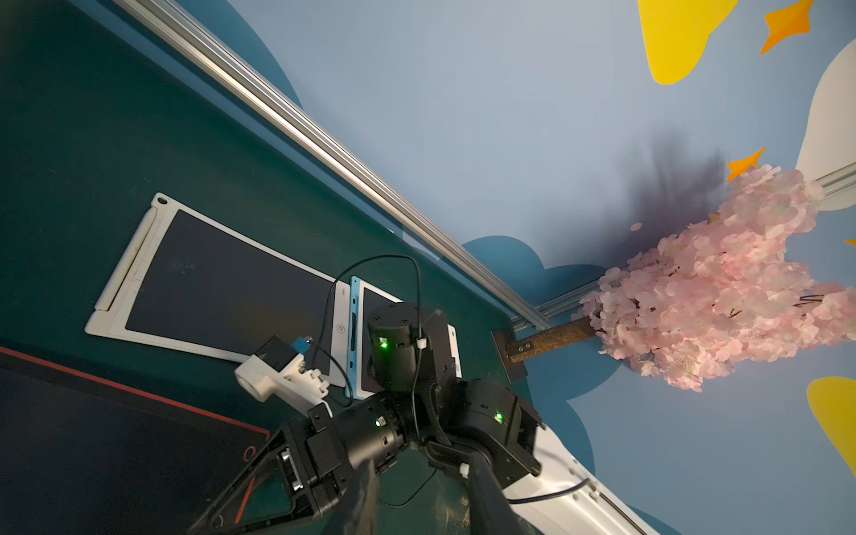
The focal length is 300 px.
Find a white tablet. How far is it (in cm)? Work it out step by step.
Position in the image: (203, 292)
Opposite edges: (191, 352), (247, 237)
Span in the image = sqrt((247 - 191)^2 + (352 - 237)^2) = 128 px
Real span: about 13.9 cm
Distance = focal length * real span / span in the image = 300 * 13.9 / 128 = 32.6 cm
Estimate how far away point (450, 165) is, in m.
0.527
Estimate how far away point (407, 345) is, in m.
0.224
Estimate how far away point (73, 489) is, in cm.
20.4
